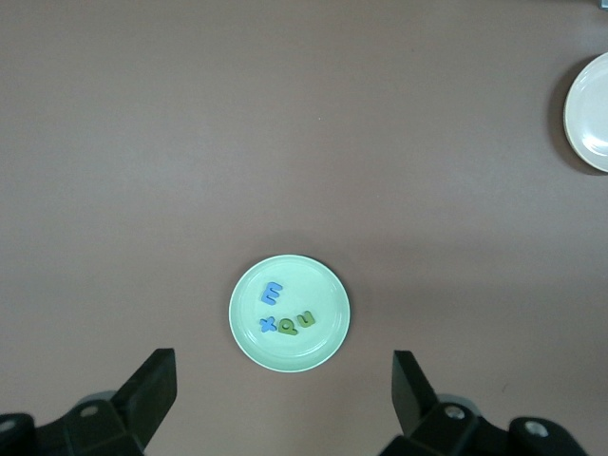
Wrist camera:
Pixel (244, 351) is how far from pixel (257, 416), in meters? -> 0.13
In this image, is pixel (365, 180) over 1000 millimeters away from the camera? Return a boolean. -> false
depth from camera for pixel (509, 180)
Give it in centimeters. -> 62
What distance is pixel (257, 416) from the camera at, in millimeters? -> 647
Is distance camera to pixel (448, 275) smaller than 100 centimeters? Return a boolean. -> true
